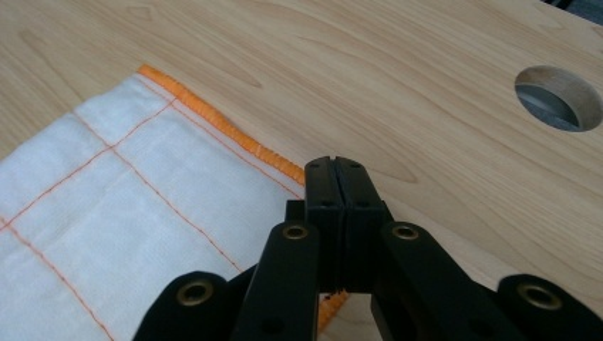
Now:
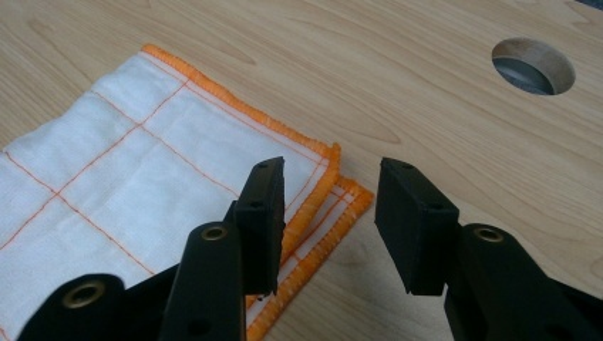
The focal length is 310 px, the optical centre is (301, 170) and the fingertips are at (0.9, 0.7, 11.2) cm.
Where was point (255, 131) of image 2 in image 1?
[241, 160]
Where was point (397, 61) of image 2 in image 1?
[414, 89]
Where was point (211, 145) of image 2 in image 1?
[187, 175]
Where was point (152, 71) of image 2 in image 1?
[138, 90]
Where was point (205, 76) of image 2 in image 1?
[195, 95]
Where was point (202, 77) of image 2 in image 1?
[191, 96]
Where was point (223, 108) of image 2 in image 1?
[210, 132]
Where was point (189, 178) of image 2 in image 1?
[159, 214]
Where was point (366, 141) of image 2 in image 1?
[379, 179]
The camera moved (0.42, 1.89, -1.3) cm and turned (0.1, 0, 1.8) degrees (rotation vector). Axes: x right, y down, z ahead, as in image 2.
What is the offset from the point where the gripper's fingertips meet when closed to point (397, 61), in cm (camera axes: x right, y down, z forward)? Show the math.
Match in image 1: (414, 89)
Lens distortion: small
Corrected for the turn = (414, 89) rotated by (-0.1, 0, -1.8) degrees = (411, 86)
Disparity in y = 86 - 61 = 25 px
Pixels from centre = 86 - 170 = -84 px
Depth = (focal length × move down - pixels from centre × move ahead) / disparity = (310 × 1.89 - (-84) × (-1.3)) / 25 = (585.9 - 109.2) / 25 = 476.7 / 25 = 19.1 cm
Right of the camera = (x - centre x) × depth / focal length = (397 - 301) × 19.1 / 310 = 5.9 cm
Down from the camera = (y - centre y) × depth / focal length = (61 - 170) × 19.1 / 310 = -6.7 cm
From the fingertips = (right, down, depth) - fingertips = (5.9, -6.7, 19.1) - (0.9, 0.7, 11.2) = (5.0, -7.4, 7.9) cm
Would closing now pinch that exact spot? no
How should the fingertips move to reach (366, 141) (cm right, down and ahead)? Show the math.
Match in image 1: (379, 179)
Lens distortion: small
Corrected for the turn = (379, 179) rotated by (-0.1, 0, -1.8) degrees = (379, 177)
Disparity in y = 177 - 141 = 36 px
Pixels from centre = 177 - 170 = 7 px
Depth = (focal length × move down - pixels from centre × move ahead) / disparity = (310 × 1.89 - 7 × (-1.3)) / 36 = (585.9 - (-9.1)) / 36 = 595 / 36 = 16.5 cm
Right of the camera = (x - centre x) × depth / focal length = (366 - 301) × 16.5 / 310 = 3.5 cm
Down from the camera = (y - centre y) × depth / focal length = (141 - 170) × 16.5 / 310 = -1.5 cm
From the fingertips = (right, down, depth) - fingertips = (3.5, -1.5, 16.5) - (0.9, 0.7, 11.2) = (2.6, -2.2, 5.3) cm
Would closing now pinch that exact spot? no
